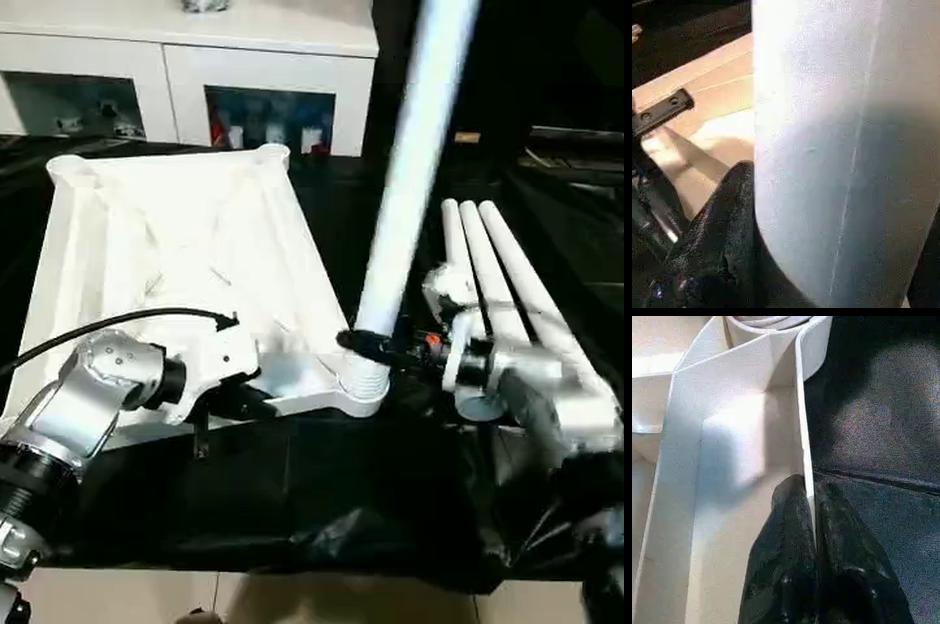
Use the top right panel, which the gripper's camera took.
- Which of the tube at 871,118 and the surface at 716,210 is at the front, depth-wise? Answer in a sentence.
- Of the tube at 871,118 and the surface at 716,210, the shallower in depth is the tube at 871,118.
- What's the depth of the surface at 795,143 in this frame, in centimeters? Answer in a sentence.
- The camera sees the surface at 795,143 at a depth of 5.6cm.
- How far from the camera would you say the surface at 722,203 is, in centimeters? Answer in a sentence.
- The surface at 722,203 sits 7.5cm from the camera.
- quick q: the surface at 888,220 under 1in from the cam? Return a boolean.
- False
